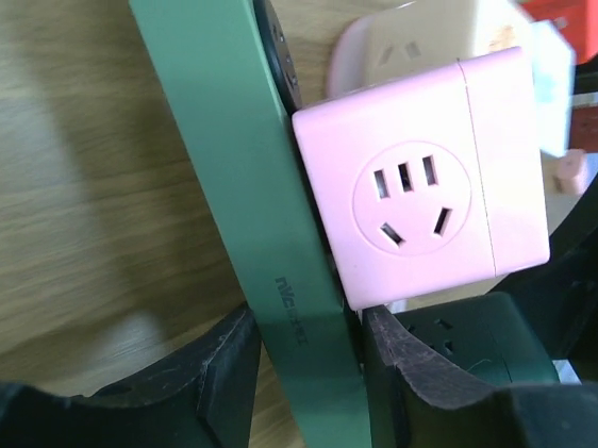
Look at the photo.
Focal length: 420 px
(1) If you numbered the pink cube socket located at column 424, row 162 and the green power strip from left to right, which would get number 1: the pink cube socket or the green power strip?
Solution: The green power strip
(2) To list the pink cube socket after the green power strip when naming things across the image from one edge to the other, which edge, right or left, do you begin at?
Solution: Left
(3) A scan reads the image's pixels row by row starting from the bottom. Which does it reach first, the green power strip or the pink cube socket?
Solution: The pink cube socket
